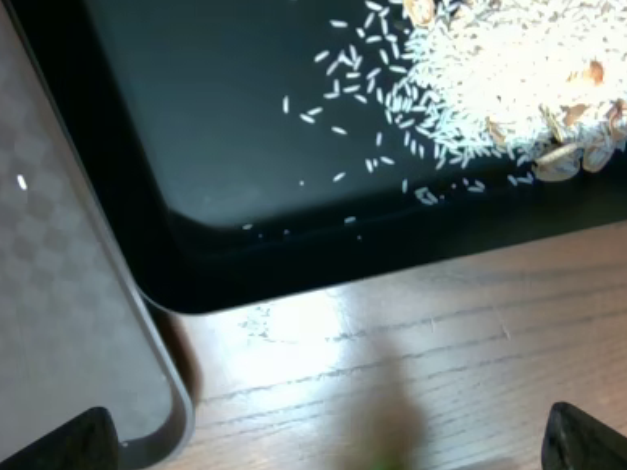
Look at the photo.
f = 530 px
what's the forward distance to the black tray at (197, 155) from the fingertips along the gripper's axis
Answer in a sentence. Along the gripper's pointing direction, the black tray at (197, 155) lies ahead of the fingertips by 16.6 cm.
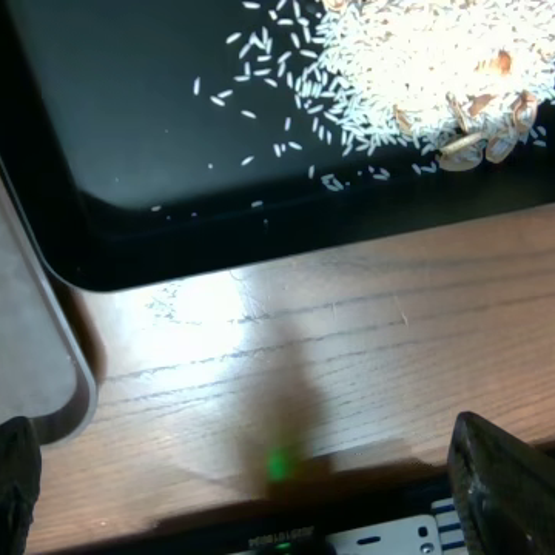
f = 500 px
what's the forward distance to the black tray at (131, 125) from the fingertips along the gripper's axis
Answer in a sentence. Along the gripper's pointing direction, the black tray at (131, 125) lies ahead of the fingertips by 16.4 cm.
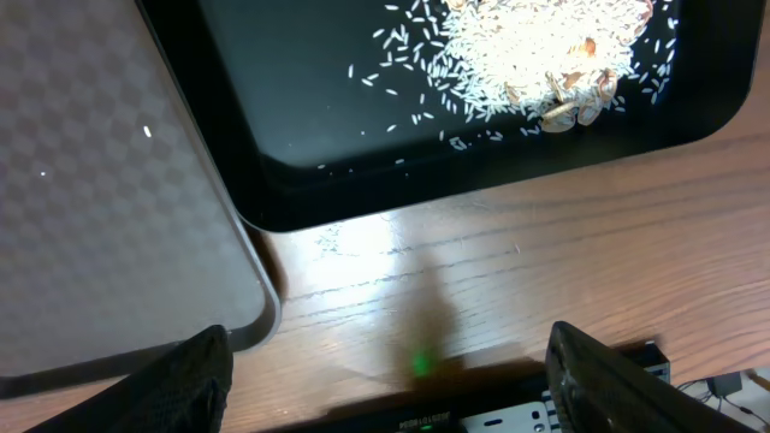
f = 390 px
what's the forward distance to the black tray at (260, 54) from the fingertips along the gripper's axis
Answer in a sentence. Along the gripper's pointing direction, the black tray at (260, 54) lies ahead of the fingertips by 16.3 cm.
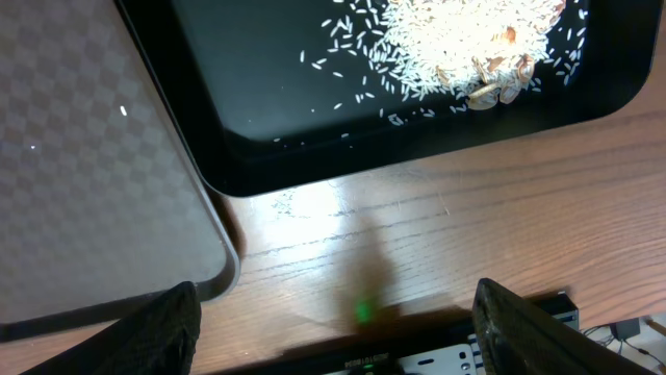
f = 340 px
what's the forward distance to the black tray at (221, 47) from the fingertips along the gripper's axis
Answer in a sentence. Along the gripper's pointing direction, the black tray at (221, 47) lies ahead of the fingertips by 16.2 cm.
